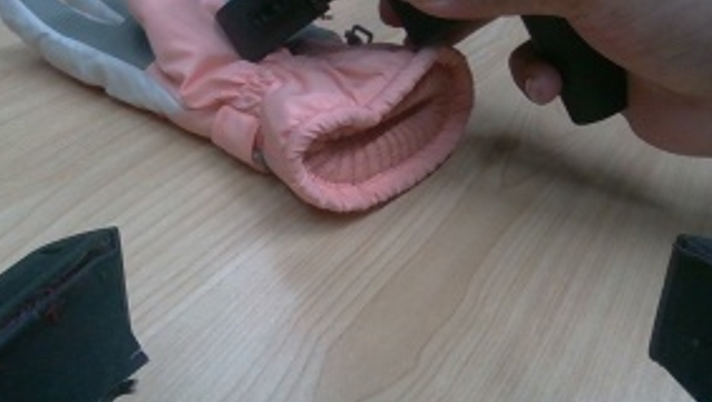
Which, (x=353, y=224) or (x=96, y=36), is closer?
(x=353, y=224)

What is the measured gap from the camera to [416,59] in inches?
7.89

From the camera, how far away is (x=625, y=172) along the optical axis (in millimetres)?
238

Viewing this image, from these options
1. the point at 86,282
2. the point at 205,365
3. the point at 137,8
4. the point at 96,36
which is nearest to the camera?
the point at 86,282

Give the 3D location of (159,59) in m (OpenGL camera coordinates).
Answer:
(-0.077, 0.056, -0.215)

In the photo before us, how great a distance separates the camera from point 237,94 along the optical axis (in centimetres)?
20.4

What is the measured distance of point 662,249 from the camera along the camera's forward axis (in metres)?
0.200

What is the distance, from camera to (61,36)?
233 millimetres

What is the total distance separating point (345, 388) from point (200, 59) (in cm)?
13.6

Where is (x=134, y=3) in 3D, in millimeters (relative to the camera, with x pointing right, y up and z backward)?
(-87, 77, -215)

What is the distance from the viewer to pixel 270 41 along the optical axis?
206 millimetres

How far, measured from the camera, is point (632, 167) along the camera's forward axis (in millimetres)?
242

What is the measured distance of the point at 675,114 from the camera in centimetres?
18.2

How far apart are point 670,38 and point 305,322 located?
0.134 m

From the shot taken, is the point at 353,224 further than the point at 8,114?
No

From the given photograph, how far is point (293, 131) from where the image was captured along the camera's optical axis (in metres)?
0.178

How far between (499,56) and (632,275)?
0.174m

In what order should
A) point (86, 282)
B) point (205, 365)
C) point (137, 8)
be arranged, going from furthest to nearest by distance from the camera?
point (137, 8), point (205, 365), point (86, 282)

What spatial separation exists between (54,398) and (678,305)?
0.093 m

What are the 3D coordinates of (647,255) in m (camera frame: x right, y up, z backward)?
(0.104, -0.020, -0.197)

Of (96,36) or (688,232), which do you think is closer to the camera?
(688,232)

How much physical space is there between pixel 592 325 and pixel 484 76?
0.168 m

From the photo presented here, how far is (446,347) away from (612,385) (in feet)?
0.154
